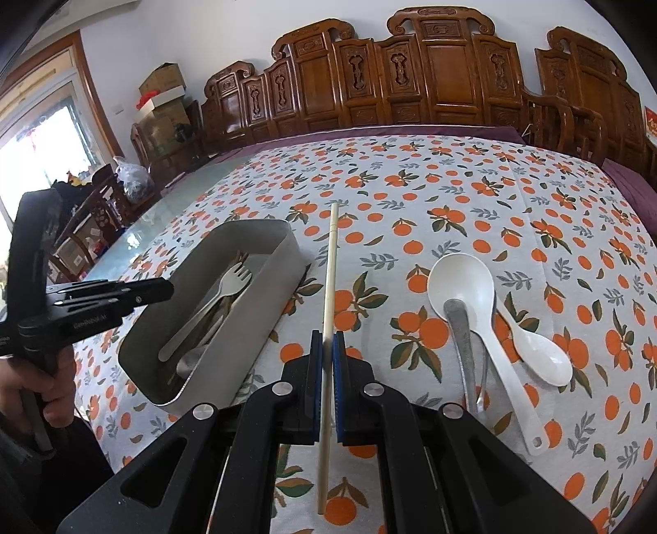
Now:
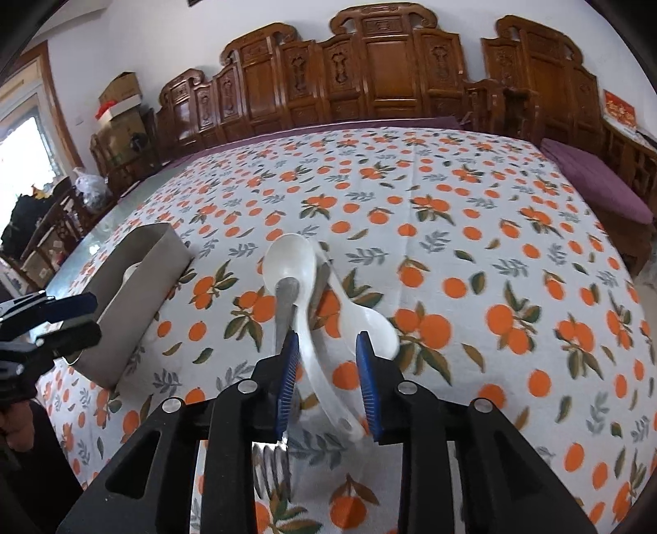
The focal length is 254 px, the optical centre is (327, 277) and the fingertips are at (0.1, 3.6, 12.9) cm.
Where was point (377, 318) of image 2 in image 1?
[547, 343]
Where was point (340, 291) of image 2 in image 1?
[507, 315]
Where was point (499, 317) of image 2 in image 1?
[613, 341]
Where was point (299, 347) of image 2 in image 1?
[499, 374]
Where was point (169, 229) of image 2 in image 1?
[287, 227]
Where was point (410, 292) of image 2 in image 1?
[557, 318]
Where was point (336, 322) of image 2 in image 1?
[512, 347]
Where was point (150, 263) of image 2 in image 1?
[272, 267]
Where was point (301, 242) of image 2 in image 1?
[474, 262]
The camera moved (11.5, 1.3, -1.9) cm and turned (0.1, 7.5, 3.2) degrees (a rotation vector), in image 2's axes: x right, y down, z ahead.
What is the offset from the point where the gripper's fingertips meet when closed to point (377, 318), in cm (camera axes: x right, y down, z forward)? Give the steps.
Match in image 1: (547, 343)
Lens distortion: too large to triangulate
Depth by eye ≈ 17.0 cm
Right of the camera = (x − centre x) × depth ÷ focal length = (377 − 327) × 17.0 ÷ 254 = 3.3 cm
Down from the camera = (y − centre y) × depth ÷ focal length = (318 − 277) × 17.0 ÷ 254 = 2.7 cm
From the fingertips = (right, down, depth) − fingertips = (3.3, 2.7, 17.0) − (0.1, 3.6, 12.9) = (3.2, -0.9, 4.1) cm
Would closing now pinch that exact spot? no
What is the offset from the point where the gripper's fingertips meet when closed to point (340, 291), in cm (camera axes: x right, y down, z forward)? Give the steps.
Match in image 1: (507, 315)
Lens distortion: too large to triangulate
Depth by eye ≈ 20.3 cm
Right of the camera = (x − centre x) × depth ÷ focal length = (340 − 327) × 20.3 ÷ 254 = 1.0 cm
Down from the camera = (y − centre y) × depth ÷ focal length = (291 − 277) × 20.3 ÷ 254 = 1.1 cm
From the fingertips = (right, down, depth) − fingertips = (1.0, 1.1, 20.3) − (0.1, 3.6, 12.9) = (0.9, -2.5, 7.4) cm
Would closing now pinch that exact spot? no
